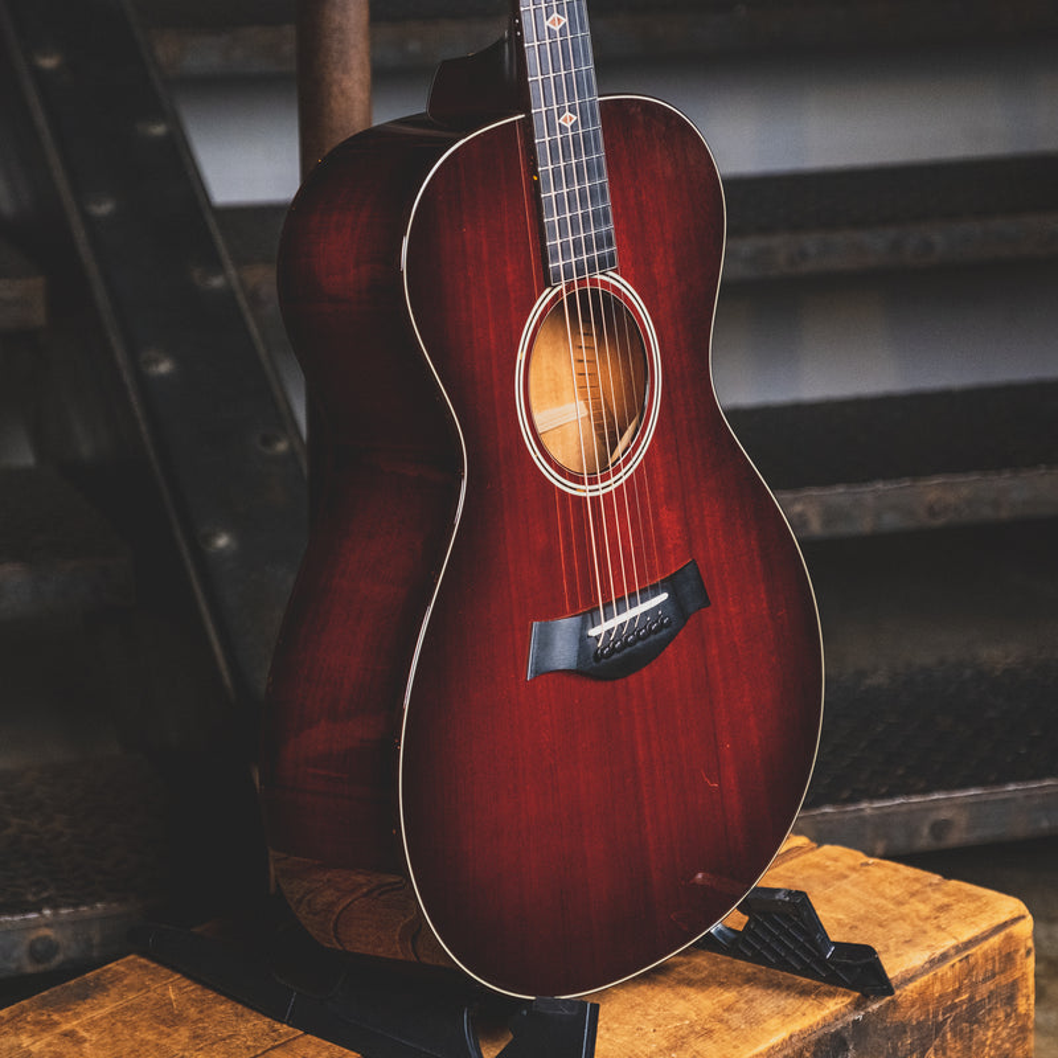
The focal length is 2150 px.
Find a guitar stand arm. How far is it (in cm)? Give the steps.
Position in the image: (798, 943)
Edge pixels: (714, 926), (892, 983)
Size in pixels = √((892 − 714)² + (983 − 926)²) = 187 px
Actual size ≈ 10.7 cm
Depth = focal length × actual size / size in pixels = 2150 × 10.7 / 187 = 123.0 cm
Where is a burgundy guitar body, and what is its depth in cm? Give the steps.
Position in the image: (527, 568)
Edge pixels: (500, 85), (553, 991)
Size in pixels = √((553 − 500)² + (991 − 85)²) = 908 px
Actual size ≈ 48.0 cm
Depth = focal length × actual size / size in pixels = 2150 × 48.0 / 908 = 113.7 cm
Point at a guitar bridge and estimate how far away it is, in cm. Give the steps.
Position in the image: (619, 630)
Edge pixels: (529, 668), (706, 593)
Size in pixels = √((706 − 529)² + (668 − 593)²) = 192 px
Actual size ≈ 10.4 cm
Depth = focal length × actual size / size in pixels = 2150 × 10.4 / 192 = 116.5 cm
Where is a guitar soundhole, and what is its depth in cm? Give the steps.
Position in the image: (587, 385)
Edge pixels: (587, 284), (587, 483)
Size in pixels = 483 − 284 = 199 px
Actual size ≈ 10.9 cm
Depth = focal length × actual size / size in pixels = 2150 × 10.9 / 199 = 117.8 cm
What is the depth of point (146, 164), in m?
1.501
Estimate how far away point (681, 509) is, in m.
1.202
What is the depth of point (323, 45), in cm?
125.6
